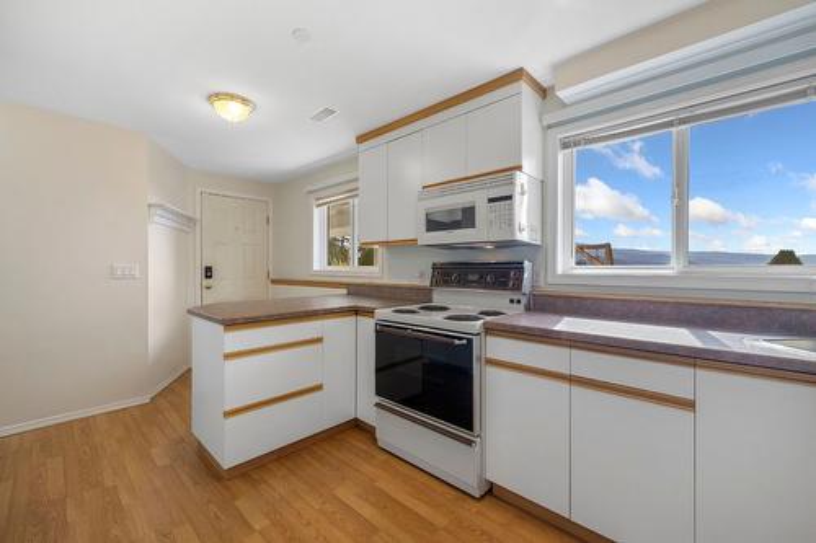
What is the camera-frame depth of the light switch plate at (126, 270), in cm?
293.0
